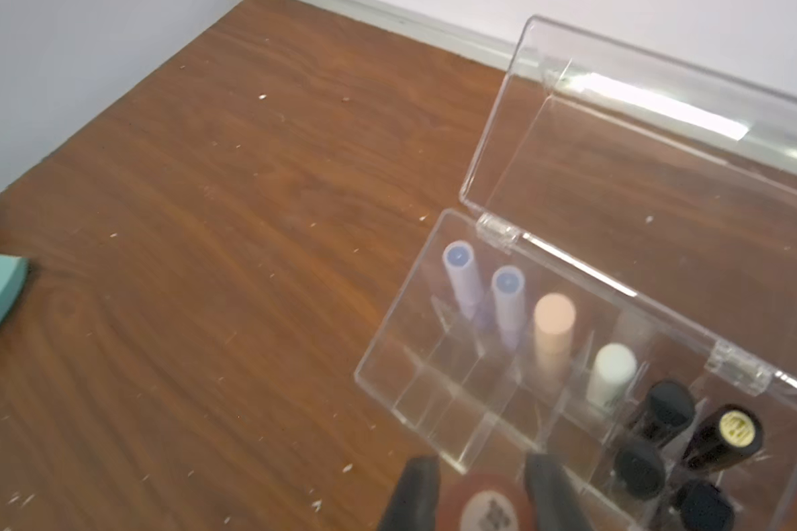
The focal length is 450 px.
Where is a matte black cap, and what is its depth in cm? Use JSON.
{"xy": [702, 502], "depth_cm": 18.5}
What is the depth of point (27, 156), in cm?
48.7
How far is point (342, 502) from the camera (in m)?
0.27
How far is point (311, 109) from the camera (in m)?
0.47
